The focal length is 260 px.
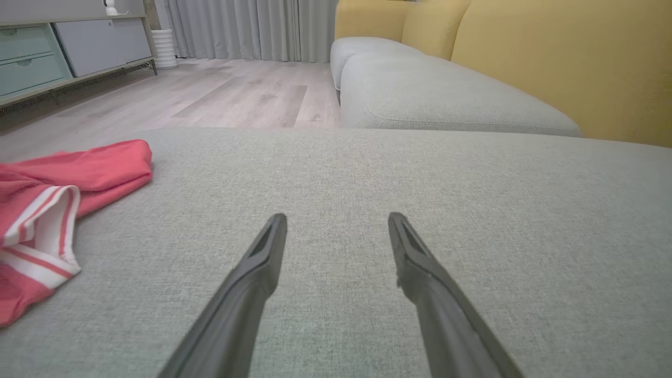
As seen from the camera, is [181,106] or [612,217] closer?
[612,217]

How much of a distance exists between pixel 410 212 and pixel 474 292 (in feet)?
0.26

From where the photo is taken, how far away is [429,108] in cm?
59.6

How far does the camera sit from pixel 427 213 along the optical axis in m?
0.21

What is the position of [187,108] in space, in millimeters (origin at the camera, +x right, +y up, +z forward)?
(-948, 588, 1618)

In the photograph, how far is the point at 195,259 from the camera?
175 mm

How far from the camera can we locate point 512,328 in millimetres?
143

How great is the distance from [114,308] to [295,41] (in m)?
3.75

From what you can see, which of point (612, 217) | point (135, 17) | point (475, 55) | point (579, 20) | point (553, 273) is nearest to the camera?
point (553, 273)

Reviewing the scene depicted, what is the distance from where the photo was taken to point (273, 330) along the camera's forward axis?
0.14 metres

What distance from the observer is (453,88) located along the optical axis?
0.68 m

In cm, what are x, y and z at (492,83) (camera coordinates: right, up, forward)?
(49.8, 37.4, 80.5)

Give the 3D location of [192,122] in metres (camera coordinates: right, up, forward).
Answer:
(-0.805, 0.439, 1.422)

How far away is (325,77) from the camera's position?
255.4 cm

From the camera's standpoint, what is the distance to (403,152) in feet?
1.02

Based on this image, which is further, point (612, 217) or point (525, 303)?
point (612, 217)

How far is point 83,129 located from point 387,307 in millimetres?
1855

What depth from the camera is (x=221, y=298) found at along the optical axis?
0.224 ft

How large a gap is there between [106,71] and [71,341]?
2.53 meters

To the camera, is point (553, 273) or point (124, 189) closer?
point (553, 273)

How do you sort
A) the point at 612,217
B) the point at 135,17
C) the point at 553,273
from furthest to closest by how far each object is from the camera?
1. the point at 135,17
2. the point at 612,217
3. the point at 553,273

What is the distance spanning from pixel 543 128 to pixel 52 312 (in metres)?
0.82

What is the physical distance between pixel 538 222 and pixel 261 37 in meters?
3.81
